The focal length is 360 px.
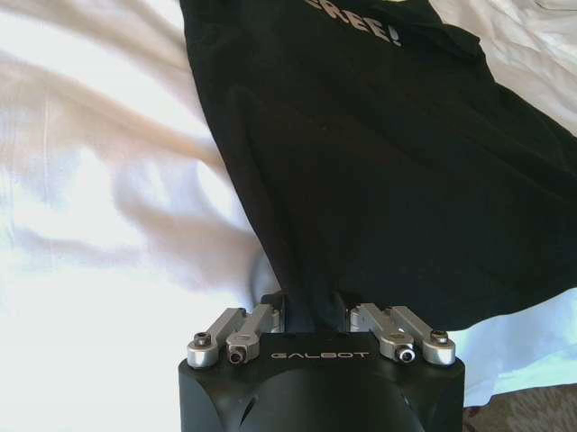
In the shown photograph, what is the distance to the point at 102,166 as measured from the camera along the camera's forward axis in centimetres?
19.0

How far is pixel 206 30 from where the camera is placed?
311 mm

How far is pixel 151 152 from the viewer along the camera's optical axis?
0.677 ft

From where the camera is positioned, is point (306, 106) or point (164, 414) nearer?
point (164, 414)

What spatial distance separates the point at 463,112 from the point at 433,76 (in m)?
0.115

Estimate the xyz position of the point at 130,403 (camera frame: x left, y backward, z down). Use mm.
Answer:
(74, -163, 85)

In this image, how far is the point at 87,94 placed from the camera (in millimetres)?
220

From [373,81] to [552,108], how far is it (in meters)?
0.382

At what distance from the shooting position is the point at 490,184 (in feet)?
1.018

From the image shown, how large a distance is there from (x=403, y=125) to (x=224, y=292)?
22.7 centimetres

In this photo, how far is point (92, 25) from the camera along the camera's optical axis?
10.70 inches

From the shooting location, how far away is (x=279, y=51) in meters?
0.331

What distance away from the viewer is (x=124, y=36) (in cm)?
27.9

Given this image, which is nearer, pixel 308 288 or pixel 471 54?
pixel 308 288

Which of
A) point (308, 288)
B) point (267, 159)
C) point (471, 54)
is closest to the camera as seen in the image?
point (308, 288)

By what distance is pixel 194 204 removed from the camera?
20.1 centimetres

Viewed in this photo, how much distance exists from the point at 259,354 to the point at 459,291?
178mm

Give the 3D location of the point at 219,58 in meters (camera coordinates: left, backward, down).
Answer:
(0.057, -0.286, -0.131)

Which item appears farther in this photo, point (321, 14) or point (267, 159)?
point (321, 14)

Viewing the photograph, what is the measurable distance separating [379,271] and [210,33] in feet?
0.809

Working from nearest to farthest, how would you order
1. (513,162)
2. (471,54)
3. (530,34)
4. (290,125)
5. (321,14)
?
(290,125) → (513,162) → (321,14) → (471,54) → (530,34)

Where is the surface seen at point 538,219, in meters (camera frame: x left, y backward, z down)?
(-0.218, -0.310, -0.001)

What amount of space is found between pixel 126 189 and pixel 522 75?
0.675 m
